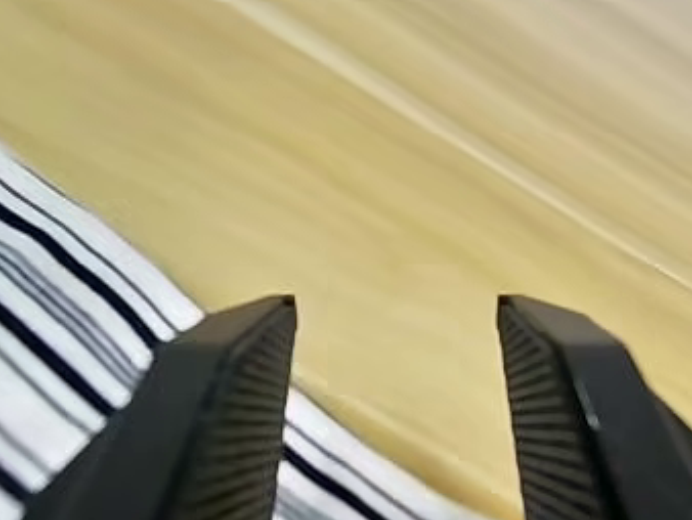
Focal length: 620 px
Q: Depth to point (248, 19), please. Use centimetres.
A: 25.4 centimetres or so.
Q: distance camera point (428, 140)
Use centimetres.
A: The camera is 25.6 centimetres from point (428, 140).
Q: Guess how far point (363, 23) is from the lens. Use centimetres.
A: The depth is 28.6 centimetres.
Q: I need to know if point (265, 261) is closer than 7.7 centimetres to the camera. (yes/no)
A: no
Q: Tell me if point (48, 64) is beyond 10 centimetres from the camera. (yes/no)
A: yes
